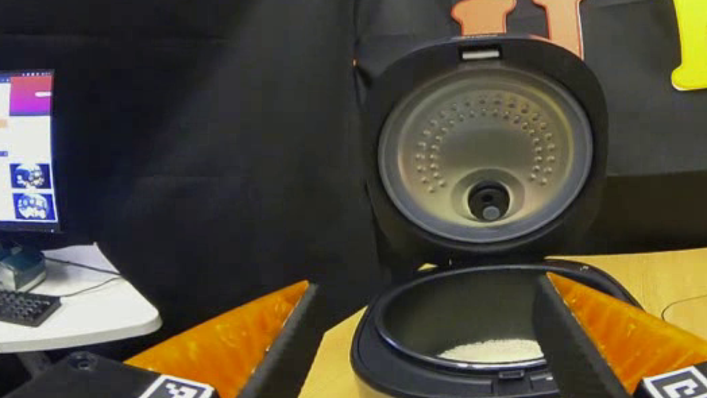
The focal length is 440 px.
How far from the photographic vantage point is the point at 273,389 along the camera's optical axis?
10.4 centimetres

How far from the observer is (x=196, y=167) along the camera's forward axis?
88.8 centimetres

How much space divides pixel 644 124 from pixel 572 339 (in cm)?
70.3

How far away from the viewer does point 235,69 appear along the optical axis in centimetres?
88.6

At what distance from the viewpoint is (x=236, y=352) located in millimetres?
112

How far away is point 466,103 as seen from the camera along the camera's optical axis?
1.095 feet

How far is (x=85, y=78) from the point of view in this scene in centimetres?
71.2

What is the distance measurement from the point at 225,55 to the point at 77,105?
355 millimetres

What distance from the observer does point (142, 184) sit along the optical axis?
83.7cm

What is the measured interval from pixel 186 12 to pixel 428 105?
0.715 metres

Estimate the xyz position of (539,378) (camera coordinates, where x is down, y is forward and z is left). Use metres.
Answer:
(0.125, 0.215, -0.098)

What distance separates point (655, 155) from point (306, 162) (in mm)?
741

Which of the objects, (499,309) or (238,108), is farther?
(238,108)

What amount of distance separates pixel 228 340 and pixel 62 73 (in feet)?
2.743

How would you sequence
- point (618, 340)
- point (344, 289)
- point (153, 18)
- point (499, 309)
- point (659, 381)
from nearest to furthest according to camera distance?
point (659, 381)
point (618, 340)
point (499, 309)
point (153, 18)
point (344, 289)

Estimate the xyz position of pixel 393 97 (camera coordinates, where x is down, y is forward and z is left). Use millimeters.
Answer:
(-91, 332, -31)

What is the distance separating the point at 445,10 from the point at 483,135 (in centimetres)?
68.3

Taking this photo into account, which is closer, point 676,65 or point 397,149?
point 397,149

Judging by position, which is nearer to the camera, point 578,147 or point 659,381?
point 659,381

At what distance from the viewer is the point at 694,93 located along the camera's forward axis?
1.777ft

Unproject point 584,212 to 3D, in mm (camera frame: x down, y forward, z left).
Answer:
(23, 359, -212)

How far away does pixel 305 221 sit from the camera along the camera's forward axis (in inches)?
40.02

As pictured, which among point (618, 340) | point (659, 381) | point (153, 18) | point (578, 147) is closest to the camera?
point (659, 381)
